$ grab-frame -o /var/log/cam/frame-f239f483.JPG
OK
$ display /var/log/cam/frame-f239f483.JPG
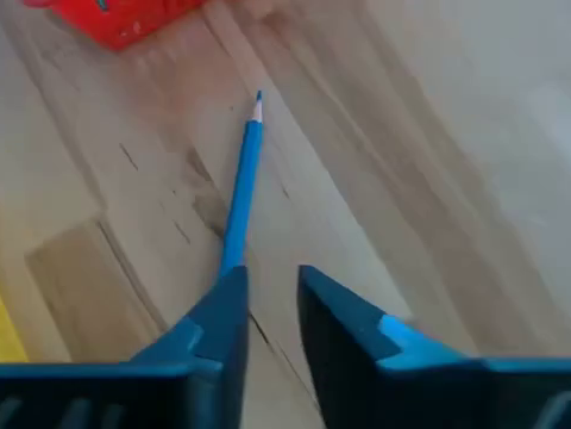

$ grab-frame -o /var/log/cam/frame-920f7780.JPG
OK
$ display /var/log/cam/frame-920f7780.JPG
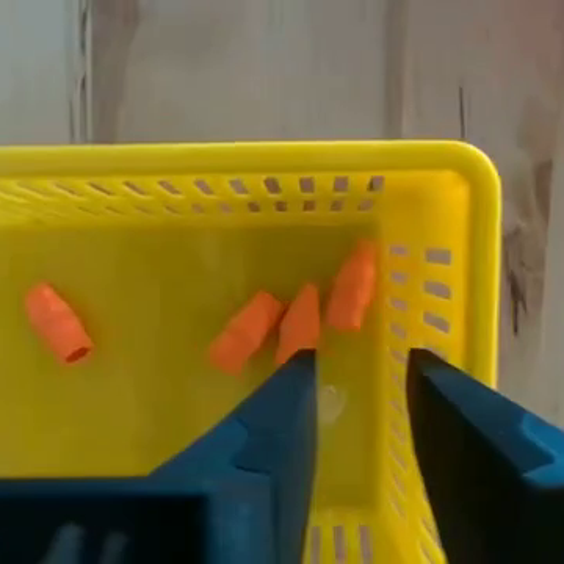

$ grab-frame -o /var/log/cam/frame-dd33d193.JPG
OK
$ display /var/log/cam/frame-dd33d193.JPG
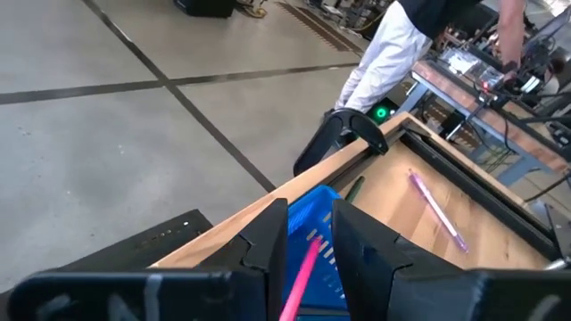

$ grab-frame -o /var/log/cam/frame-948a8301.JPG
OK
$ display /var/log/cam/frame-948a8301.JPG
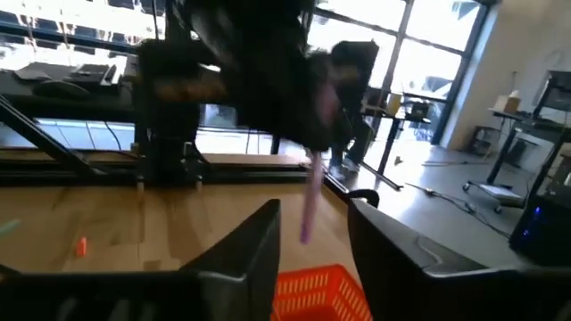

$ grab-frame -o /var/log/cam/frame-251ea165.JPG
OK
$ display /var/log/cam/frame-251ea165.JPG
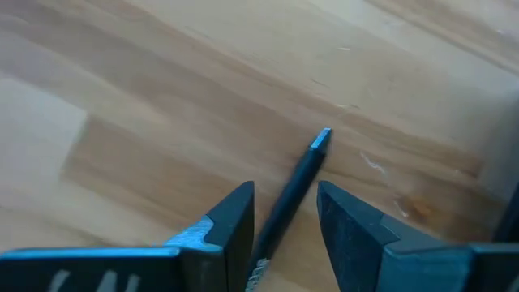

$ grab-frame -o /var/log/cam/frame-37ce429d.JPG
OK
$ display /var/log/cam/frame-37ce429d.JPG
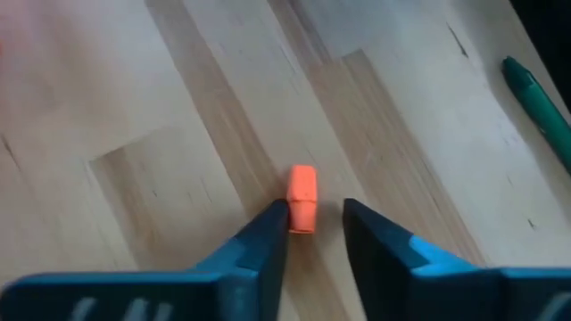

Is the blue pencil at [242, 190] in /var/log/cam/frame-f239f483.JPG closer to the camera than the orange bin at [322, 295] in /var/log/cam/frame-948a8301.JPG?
Yep
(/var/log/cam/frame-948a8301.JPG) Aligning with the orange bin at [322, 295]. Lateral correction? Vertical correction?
Right: 2.7 cm, down: 22.7 cm
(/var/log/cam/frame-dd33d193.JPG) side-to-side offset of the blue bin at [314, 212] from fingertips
Right: 1.3 cm
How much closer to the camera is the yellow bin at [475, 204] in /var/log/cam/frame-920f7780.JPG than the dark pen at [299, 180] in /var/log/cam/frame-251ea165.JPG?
2.5 cm
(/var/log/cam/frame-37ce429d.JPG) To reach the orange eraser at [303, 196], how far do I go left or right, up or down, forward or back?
Left: 0.7 cm, up: 0.9 cm, back: 0.6 cm
